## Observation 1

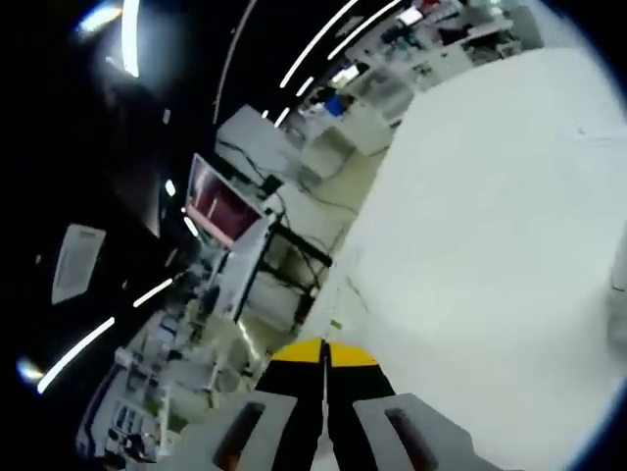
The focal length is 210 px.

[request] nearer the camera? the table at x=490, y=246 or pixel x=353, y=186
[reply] Closer: the table at x=490, y=246
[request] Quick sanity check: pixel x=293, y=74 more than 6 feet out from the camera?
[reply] Yes
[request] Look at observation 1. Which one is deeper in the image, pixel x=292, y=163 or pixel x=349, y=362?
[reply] Pixel x=292, y=163 is the more distant one.
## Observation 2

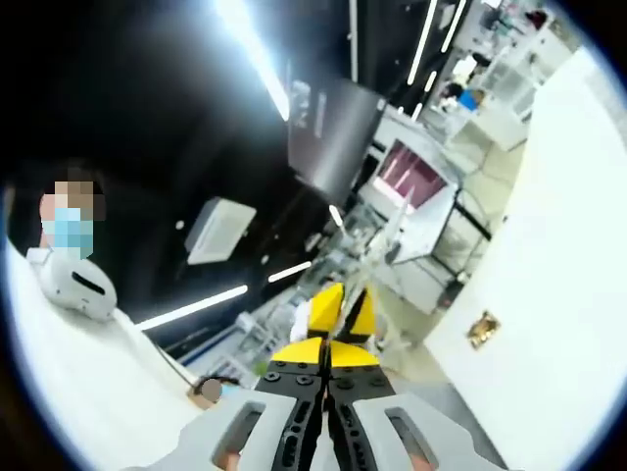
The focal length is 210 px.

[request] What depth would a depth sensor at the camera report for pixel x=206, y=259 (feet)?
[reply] Estimated at 8 feet.
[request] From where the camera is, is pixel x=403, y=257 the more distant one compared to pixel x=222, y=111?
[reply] No
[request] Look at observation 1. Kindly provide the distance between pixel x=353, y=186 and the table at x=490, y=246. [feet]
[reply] Straight line: 8 feet.
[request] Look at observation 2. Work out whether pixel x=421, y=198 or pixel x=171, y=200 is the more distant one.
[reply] It's pixel x=171, y=200.
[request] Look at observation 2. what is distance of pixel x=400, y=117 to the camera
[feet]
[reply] Its depth is about 12 feet.
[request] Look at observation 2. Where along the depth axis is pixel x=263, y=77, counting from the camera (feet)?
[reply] That's 4 feet.
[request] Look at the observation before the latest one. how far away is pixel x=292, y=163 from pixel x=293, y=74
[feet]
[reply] ~8 feet
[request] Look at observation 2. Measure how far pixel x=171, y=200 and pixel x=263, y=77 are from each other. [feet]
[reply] Roughly 5 feet in a straight line.
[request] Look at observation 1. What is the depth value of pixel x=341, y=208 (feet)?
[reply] 8 feet from the camera.
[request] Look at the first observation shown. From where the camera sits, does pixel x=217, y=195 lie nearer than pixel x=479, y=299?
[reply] No
